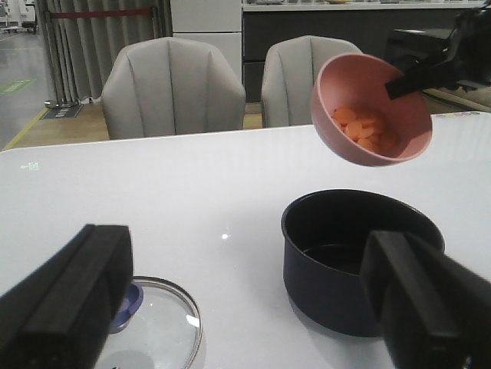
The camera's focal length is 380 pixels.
Question: is the bowl at (351, 80) over 20 cm wide
Answer: No

Question: Depth to the bowl at (351, 80), please.
Answer: 41.3 cm

